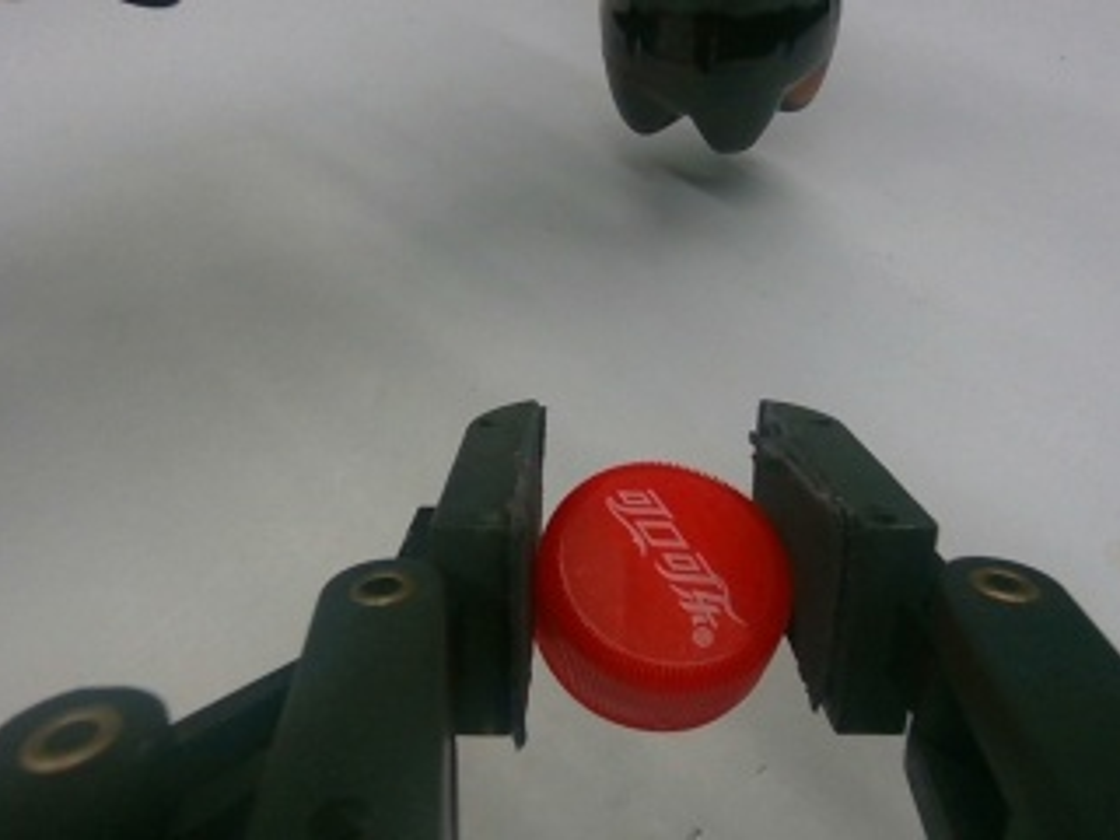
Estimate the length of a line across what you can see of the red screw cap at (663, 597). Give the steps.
Physical size ≈ 2.9 cm
Opposite edges: (663, 463), (663, 729)
Apparent size = 729 − 463 = 266 px
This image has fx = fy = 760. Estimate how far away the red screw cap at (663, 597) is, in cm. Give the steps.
Depth = focal length × physical size / apparent size = 760 × 2.9 / 266 = 8.3 cm
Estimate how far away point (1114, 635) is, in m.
0.157
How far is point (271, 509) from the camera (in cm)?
19.6
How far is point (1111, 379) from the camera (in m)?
0.190
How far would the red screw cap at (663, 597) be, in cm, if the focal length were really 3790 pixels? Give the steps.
Depth = focal length × physical size / apparent size = 3790 × 2.9 / 266 = 41.3 cm
